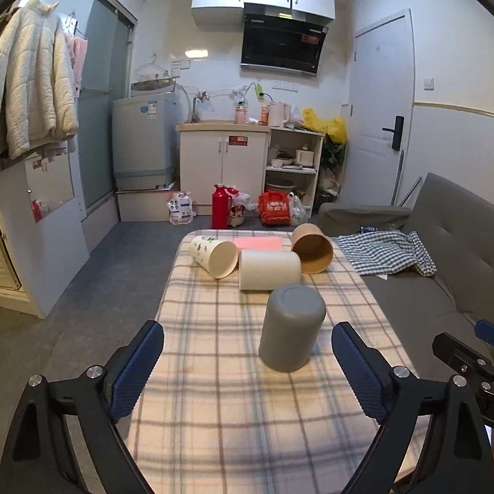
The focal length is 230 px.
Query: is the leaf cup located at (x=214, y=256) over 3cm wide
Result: yes
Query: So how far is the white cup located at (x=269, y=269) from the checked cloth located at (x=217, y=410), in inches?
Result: 9.1in
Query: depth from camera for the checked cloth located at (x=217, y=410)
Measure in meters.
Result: 0.227m
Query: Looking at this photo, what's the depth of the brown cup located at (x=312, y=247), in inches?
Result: 20.7in
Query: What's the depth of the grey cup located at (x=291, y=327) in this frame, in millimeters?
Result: 237mm
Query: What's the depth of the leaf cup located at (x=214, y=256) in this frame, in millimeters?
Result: 410mm
